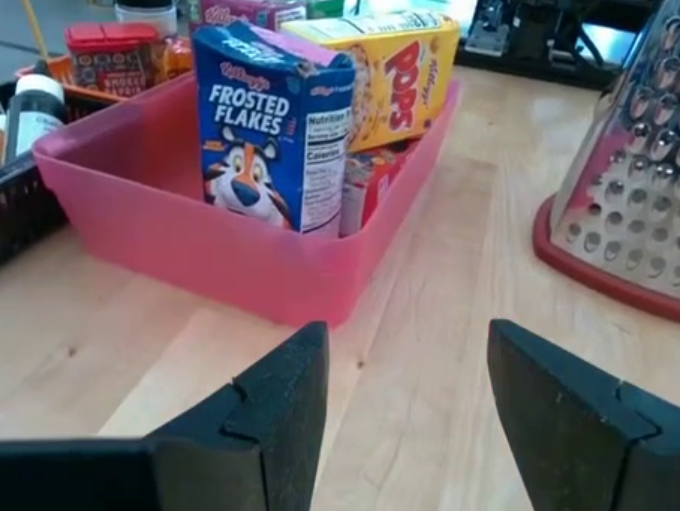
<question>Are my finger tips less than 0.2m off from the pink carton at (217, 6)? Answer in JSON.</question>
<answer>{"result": false}</answer>
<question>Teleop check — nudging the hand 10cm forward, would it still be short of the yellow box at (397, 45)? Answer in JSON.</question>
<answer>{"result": true}</answer>
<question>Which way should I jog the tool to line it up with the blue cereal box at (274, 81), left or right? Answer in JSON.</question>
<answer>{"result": "left"}</answer>
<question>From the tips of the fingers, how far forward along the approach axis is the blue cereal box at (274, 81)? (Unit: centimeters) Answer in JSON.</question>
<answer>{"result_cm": 13.8}</answer>
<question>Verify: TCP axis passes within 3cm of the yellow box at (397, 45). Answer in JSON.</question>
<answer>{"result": false}</answer>
